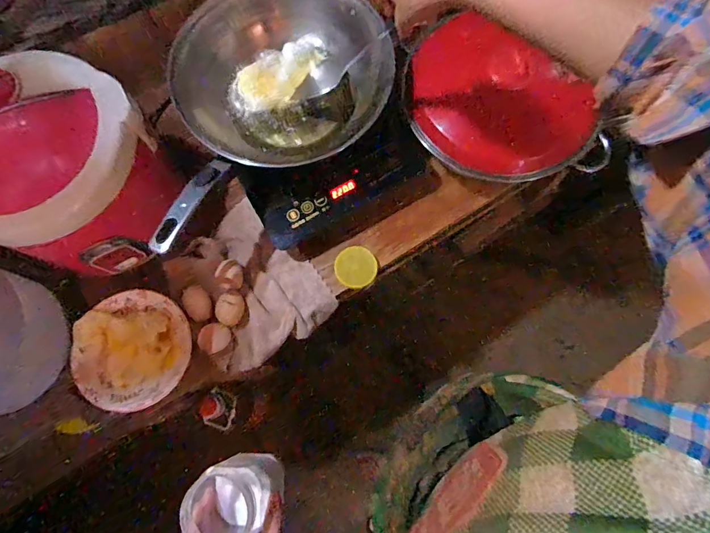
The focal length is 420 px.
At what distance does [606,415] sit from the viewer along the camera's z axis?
247 mm

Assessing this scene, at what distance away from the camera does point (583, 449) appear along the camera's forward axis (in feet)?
0.762

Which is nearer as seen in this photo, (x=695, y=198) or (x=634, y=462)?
(x=634, y=462)

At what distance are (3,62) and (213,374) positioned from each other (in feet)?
1.616

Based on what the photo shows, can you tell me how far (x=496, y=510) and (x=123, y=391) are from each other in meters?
0.588

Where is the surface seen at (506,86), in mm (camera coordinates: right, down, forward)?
(219, -261, 606)

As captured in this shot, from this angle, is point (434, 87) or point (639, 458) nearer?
point (639, 458)

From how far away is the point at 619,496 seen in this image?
0.202 metres

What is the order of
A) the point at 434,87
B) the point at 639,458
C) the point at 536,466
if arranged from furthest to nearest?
the point at 434,87 → the point at 536,466 → the point at 639,458

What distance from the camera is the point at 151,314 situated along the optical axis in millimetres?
662

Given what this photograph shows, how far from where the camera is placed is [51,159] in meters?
0.613

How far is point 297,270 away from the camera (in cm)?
68.9

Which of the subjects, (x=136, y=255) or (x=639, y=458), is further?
(x=136, y=255)

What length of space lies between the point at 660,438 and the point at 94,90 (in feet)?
2.142

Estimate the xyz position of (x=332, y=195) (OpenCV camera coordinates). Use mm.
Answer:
(-36, -114, 667)

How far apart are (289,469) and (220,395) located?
0.500 ft

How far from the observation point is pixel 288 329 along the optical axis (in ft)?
2.211

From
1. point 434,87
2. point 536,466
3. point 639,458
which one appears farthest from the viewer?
point 434,87

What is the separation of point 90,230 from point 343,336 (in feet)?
1.326

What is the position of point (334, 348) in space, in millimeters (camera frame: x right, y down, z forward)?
(-34, 134, 684)

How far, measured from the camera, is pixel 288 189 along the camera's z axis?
658 millimetres

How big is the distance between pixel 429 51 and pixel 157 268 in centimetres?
53.1

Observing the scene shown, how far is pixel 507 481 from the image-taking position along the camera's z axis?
0.836ft
